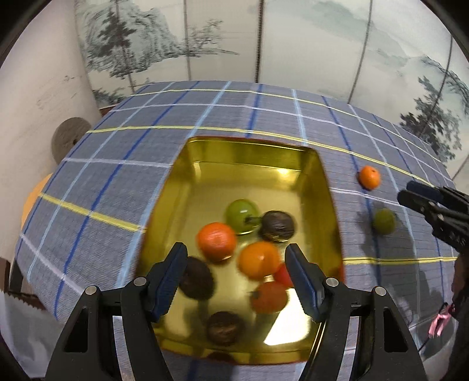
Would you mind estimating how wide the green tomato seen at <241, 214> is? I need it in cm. Roughly 3 cm.
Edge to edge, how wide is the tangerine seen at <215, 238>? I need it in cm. Roughly 4 cm.
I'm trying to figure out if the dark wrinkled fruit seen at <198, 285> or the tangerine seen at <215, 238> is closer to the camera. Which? The dark wrinkled fruit.
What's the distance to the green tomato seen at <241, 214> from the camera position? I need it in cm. Roughly 17 cm.
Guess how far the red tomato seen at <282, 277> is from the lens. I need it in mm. Roughly 151 mm.
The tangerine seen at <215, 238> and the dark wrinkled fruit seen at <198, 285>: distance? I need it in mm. Roughly 46 mm.
